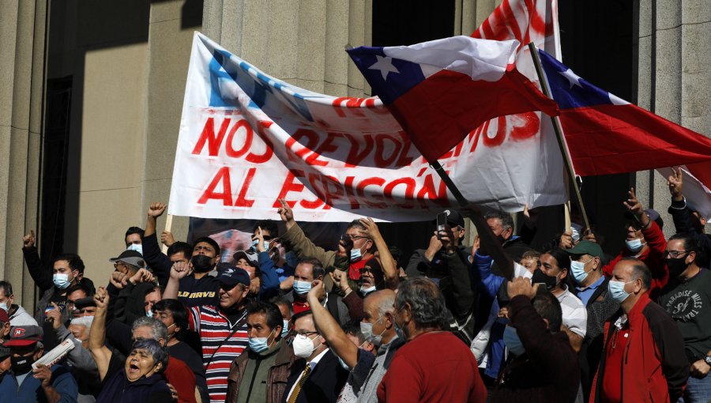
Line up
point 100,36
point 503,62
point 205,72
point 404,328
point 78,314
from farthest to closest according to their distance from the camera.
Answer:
1. point 100,36
2. point 205,72
3. point 78,314
4. point 503,62
5. point 404,328

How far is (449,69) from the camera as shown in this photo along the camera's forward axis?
311 inches

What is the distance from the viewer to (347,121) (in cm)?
1017

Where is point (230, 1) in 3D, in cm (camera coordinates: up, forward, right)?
(222, 1284, -140)

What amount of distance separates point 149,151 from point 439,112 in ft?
27.1

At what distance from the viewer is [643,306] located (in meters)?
7.17

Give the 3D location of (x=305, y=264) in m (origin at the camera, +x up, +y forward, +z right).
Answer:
(-0.49, 9.03, -0.39)

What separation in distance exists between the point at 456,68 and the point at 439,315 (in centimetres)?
253

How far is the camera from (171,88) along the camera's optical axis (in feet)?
51.2

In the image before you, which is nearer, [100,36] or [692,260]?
[692,260]

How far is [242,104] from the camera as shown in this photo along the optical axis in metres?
10.8

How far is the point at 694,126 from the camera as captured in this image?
9.52 metres

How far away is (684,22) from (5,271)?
8.20 metres

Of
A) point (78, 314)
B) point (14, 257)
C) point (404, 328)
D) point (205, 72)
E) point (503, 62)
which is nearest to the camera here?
point (404, 328)

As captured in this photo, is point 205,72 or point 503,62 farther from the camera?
point 205,72

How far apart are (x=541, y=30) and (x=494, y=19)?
0.38m

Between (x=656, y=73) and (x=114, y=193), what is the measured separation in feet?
30.4

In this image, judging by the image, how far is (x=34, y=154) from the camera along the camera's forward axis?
14266mm

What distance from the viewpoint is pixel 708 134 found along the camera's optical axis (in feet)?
30.9

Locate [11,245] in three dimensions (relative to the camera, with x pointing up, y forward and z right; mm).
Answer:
(-521, 13680, -4086)

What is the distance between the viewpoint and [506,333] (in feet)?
20.9

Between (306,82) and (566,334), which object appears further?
(306,82)

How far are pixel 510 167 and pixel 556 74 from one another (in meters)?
0.87
